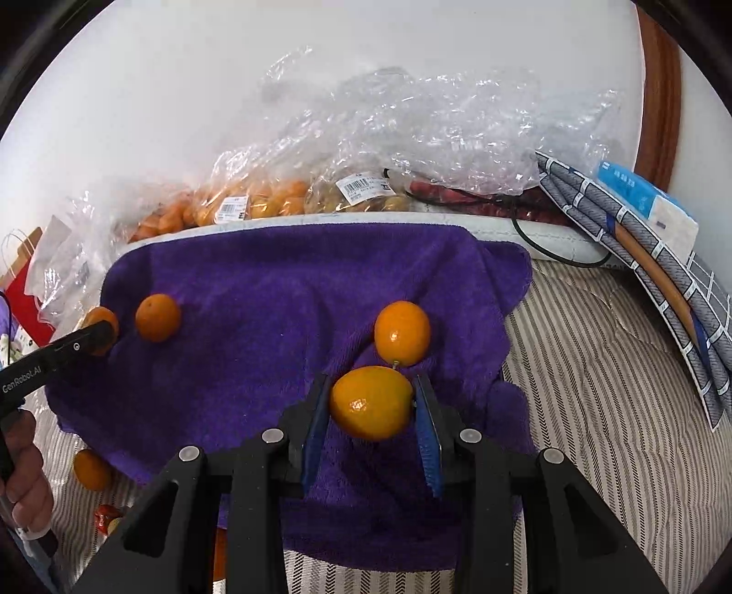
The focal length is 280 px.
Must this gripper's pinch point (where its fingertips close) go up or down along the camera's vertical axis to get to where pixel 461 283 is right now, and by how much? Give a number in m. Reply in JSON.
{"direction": "up", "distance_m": 0.053}

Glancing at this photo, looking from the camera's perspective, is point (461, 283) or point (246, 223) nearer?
point (461, 283)

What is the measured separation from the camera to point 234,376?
0.525ft

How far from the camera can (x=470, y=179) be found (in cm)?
22.8

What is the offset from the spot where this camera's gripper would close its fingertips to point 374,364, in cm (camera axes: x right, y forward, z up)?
(0.1, 2.8, 0.7)

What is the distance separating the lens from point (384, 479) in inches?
4.35

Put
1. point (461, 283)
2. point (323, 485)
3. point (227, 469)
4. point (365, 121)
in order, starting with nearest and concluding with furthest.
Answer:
point (227, 469)
point (323, 485)
point (461, 283)
point (365, 121)

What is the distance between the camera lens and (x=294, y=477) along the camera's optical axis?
0.063 meters

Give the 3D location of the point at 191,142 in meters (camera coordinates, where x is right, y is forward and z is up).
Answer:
(-0.275, 0.310, 0.260)

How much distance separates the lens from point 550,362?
0.155 m

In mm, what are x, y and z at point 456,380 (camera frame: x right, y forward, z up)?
(44, 139, -36)

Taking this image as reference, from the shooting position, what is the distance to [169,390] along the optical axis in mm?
153

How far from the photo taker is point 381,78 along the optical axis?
259 mm

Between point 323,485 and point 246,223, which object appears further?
point 246,223

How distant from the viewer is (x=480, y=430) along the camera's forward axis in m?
0.108

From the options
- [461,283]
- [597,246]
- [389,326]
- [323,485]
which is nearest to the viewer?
[323,485]

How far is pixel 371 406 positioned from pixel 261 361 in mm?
97

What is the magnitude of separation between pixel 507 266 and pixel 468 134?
0.182m

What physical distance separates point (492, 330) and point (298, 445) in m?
0.106

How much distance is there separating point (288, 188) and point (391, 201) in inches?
4.70

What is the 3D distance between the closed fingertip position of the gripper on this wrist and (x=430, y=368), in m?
0.038

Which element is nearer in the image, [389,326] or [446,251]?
[389,326]

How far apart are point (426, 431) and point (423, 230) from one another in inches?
5.98

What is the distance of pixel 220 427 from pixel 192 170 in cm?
40.3

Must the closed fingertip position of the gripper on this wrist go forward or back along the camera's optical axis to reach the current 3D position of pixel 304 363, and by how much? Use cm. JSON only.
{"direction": "forward", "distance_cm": 3.3}

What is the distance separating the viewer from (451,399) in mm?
131

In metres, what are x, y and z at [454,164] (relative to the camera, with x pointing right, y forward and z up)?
(0.083, 0.242, 0.145)
